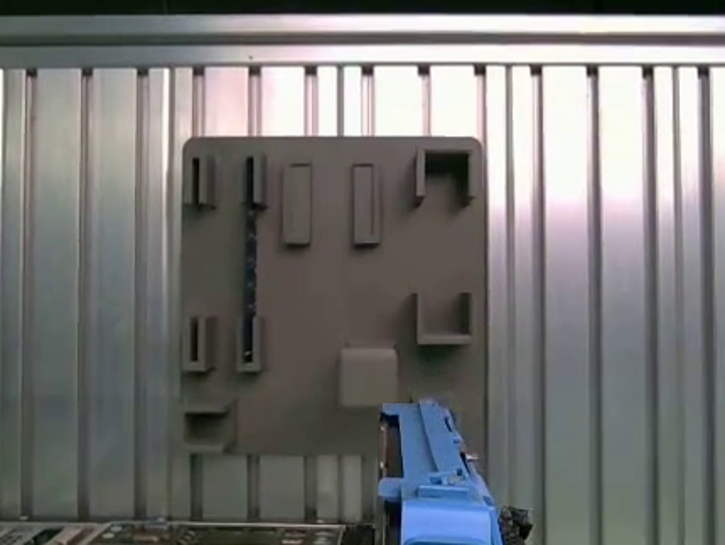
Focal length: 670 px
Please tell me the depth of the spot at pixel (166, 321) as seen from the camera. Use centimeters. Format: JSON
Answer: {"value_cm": 46.8}
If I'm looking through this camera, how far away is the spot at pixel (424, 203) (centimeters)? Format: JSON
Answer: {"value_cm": 45.4}
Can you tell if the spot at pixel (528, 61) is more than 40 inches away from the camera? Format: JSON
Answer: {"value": false}
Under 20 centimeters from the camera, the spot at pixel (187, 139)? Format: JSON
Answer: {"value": false}
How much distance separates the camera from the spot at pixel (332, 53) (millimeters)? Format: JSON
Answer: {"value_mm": 468}
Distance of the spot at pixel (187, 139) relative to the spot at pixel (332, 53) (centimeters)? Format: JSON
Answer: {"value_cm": 11.8}
